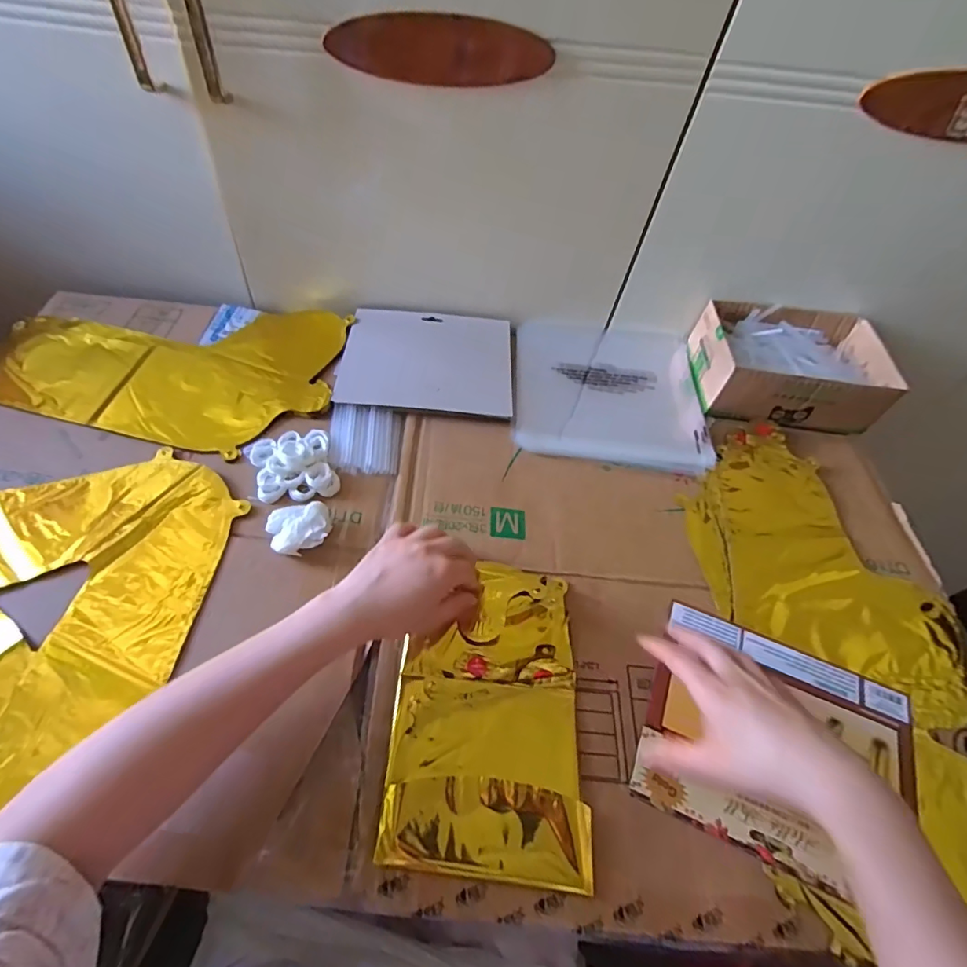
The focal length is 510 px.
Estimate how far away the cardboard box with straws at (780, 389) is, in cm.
58.6
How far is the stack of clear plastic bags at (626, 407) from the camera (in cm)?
60.2
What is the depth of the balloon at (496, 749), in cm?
39.7
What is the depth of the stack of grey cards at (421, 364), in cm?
59.0
